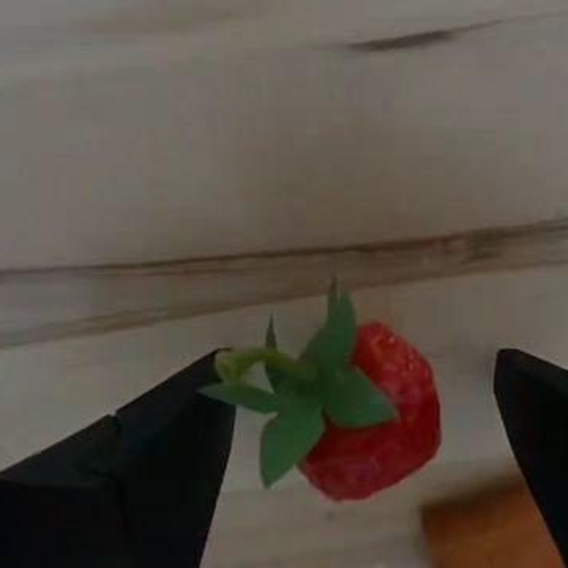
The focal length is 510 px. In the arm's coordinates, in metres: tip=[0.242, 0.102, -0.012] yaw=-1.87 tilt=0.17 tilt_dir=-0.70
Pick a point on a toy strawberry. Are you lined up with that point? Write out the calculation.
Toy strawberry: pixel (366, 420)
Spot straight below the gripper: (369, 378)
Error right in the picture ≈ -0.005 m
Error up in the picture ≈ 0.002 m
Picture right, in the arm's axes = (cos(yaw), sin(yaw)) = (cos(-1.87), sin(-1.87)) = (-0.295, -0.956)
Picture up, in the arm's axes = (-sin(yaw), cos(yaw)) = (0.956, -0.295)
Move = error right × picture right + error up × picture up = -0.005 × (-0.295, -0.956) + 0.002 × (0.956, -0.295) = (0.003, 0.004) m
Target = tip + move = (0.242, 0.102) + (0.003, 0.004) = (0.245, 0.106) m
Distance to move = √(0.003² + 0.004²) = 0.005 m
Lined up (within 0.02 m)? 0.005 < 0.02, so yes
